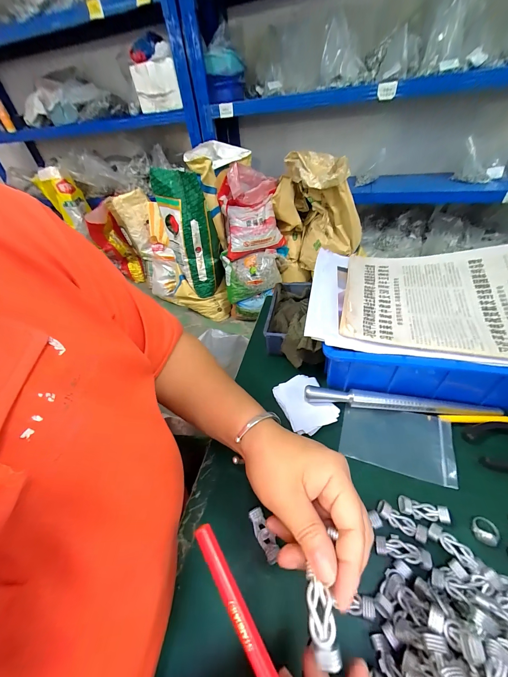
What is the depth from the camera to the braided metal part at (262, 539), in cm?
25.9
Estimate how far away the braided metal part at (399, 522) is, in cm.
25.7
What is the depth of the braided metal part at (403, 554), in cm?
24.0
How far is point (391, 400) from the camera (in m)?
0.324
